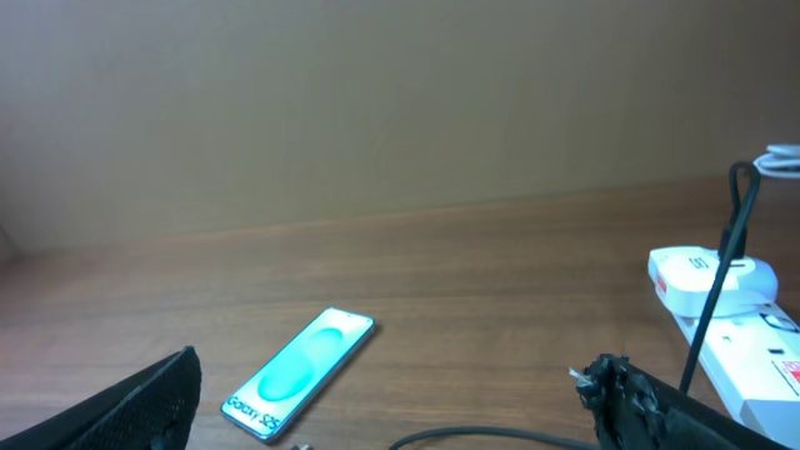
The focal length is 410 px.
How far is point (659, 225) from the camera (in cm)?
46.1
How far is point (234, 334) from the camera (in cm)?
43.9
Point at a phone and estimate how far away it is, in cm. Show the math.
Position in the image: (270, 399)
Edge pixels: (243, 427), (356, 314)
Size in the image = sqrt((356 - 243)^2 + (427 - 314)^2) = 160 px
Actual size: about 14.2 cm
Depth = focal length * actual size / size in the image = 410 * 14.2 / 160 = 36.4 cm
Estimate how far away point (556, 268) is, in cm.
43.0
